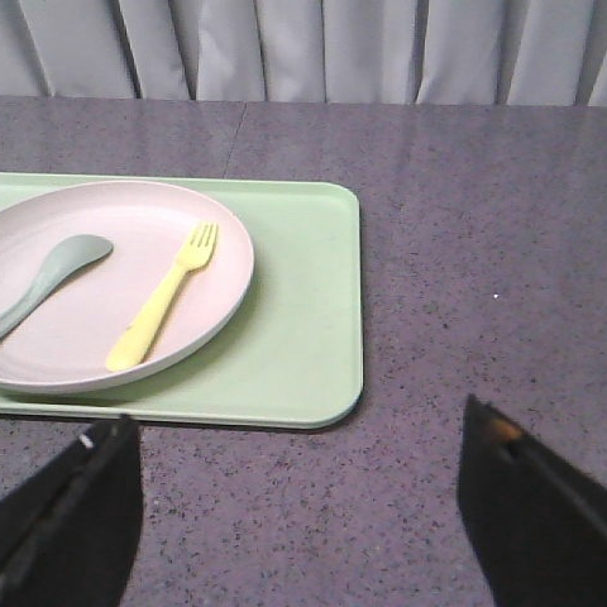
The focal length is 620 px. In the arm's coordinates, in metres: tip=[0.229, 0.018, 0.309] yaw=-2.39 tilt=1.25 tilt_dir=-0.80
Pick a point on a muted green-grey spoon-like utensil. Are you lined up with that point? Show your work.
Muted green-grey spoon-like utensil: pixel (81, 249)
Going straight down, the gripper lands: below the image
Offset right in the image ≈ -0.166 m
Offset up in the image ≈ 0.313 m
Image right, in the arm's axes = (cos(yaw), sin(yaw)) = (cos(-2.39), sin(-2.39)) = (-0.731, -0.683)
Image up, in the arm's axes = (-sin(yaw), cos(yaw)) = (0.683, -0.731)
Move = offset right · image right + offset up · image up = -0.166 · (-0.731, -0.683) + 0.313 · (0.683, -0.731) = (0.335, -0.115) m
Goal = tip + move = (0.229, 0.018) + (0.335, -0.115) = (0.564, -0.097) m
Distance to move = √(0.335² + (-0.115)²) = 0.354 m
Lined up (within 0.02 m)? 0.354 ≥ 0.02, so no
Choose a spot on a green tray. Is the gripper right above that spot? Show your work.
Green tray: pixel (281, 367)
Going straight down, the gripper lands: below the image
Offset right in the image ≈ -0.017 m
Offset up in the image ≈ 0.210 m
Image right, in the arm's axes = (cos(yaw), sin(yaw)) = (cos(-2.39), sin(-2.39)) = (-0.731, -0.683)
Image up, in the arm's axes = (-sin(yaw), cos(yaw)) = (0.683, -0.731)
Move = offset right · image right + offset up · image up = -0.017 · (-0.731, -0.683) + 0.210 · (0.683, -0.731) = (0.156, -0.142) m
Goal = tip + move = (0.229, 0.018) + (0.156, -0.142) = (0.385, -0.124) m
Distance to move = √(0.156² + (-0.142)²) = 0.211 m
Lined up (within 0.02 m)? 0.211 ≥ 0.02, so no
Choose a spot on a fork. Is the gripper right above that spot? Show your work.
Fork: pixel (134, 342)
Going straight down, the gripper lands: below the image
Offset right in the image ≈ -0.115 m
Offset up in the image ≈ 0.232 m
Image right, in the arm's axes = (cos(yaw), sin(yaw)) = (cos(-2.39), sin(-2.39)) = (-0.731, -0.683)
Image up, in the arm's axes = (-sin(yaw), cos(yaw)) = (0.683, -0.731)
Move = offset right · image right + offset up · image up = -0.115 · (-0.731, -0.683) + 0.232 · (0.683, -0.731) = (0.243, -0.091) m
Goal = tip + move = (0.229, 0.018) + (0.243, -0.091) = (0.472, -0.073) m
Distance to move = √(0.243² + (-0.091)²) = 0.259 m
Lined up (within 0.02 m)? 0.259 ≥ 0.02, so no
